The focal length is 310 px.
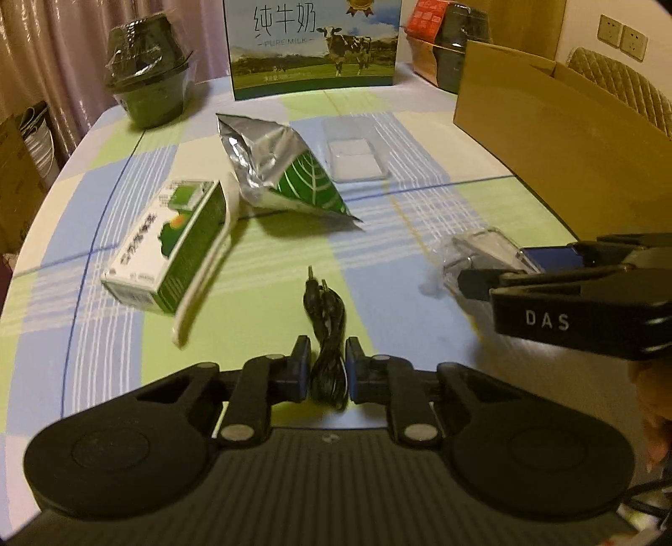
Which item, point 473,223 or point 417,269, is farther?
point 473,223

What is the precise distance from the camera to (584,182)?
0.217m

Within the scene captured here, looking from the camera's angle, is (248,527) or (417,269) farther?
(417,269)

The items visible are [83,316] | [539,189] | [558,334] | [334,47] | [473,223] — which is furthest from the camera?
[334,47]

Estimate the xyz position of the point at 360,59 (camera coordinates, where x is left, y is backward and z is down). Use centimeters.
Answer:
(-5.0, -42.6, -33.5)

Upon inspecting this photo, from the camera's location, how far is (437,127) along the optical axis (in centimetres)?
37.6

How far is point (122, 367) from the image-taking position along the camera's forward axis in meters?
0.167

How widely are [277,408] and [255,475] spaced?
0.379ft

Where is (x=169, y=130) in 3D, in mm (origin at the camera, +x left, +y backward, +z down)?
(229, -375, -195)

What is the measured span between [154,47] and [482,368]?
49.2cm

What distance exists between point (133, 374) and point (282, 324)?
4.19 inches

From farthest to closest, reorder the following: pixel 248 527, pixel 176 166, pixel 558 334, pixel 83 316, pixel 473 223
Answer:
1. pixel 176 166
2. pixel 473 223
3. pixel 83 316
4. pixel 558 334
5. pixel 248 527

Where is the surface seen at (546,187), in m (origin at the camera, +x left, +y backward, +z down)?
(-0.231, -0.269, -0.086)

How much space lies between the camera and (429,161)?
0.319 m

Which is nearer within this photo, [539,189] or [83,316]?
[83,316]

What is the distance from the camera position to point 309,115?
1.270 ft

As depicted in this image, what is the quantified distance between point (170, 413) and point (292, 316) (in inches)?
5.43

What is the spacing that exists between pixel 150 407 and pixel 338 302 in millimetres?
136

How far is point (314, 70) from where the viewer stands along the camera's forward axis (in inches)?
16.66

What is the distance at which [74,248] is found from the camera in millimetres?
233

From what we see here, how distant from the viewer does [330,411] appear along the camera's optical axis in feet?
0.509

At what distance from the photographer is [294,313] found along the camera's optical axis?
200mm

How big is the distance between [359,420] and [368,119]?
14.16 inches
